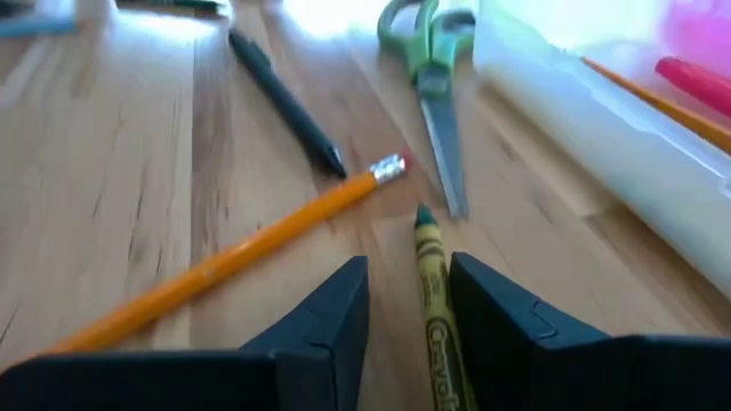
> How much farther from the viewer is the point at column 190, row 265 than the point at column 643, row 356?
3.3 inches
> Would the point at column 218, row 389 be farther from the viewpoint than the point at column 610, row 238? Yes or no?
no
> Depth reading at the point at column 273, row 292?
4.5 inches
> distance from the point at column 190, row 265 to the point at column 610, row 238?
5.7 inches
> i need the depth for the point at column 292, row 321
2.7 inches
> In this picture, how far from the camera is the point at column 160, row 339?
4.1 inches
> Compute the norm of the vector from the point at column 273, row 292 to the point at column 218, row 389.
3.2 inches
